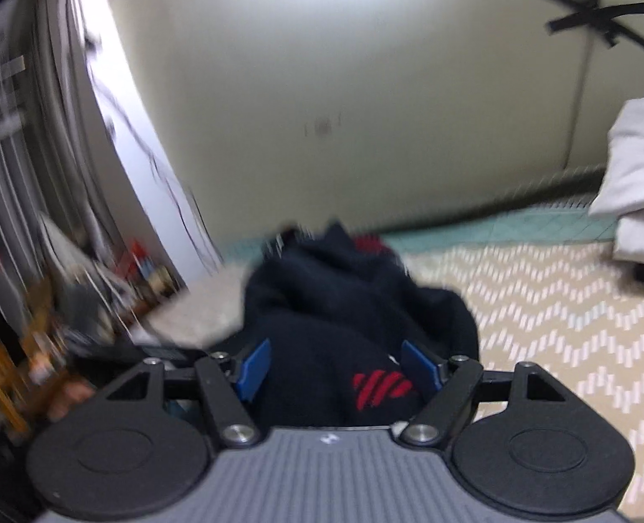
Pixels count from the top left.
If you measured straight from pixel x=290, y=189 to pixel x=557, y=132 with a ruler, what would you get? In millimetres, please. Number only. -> 530
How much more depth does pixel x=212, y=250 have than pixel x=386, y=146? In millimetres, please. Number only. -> 461
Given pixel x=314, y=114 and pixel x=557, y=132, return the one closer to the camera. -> pixel x=557, y=132
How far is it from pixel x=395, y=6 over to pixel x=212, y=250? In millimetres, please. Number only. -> 838
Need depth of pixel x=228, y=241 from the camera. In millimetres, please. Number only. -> 906
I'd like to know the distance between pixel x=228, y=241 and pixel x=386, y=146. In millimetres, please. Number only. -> 581
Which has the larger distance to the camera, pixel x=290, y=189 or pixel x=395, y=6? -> pixel x=290, y=189
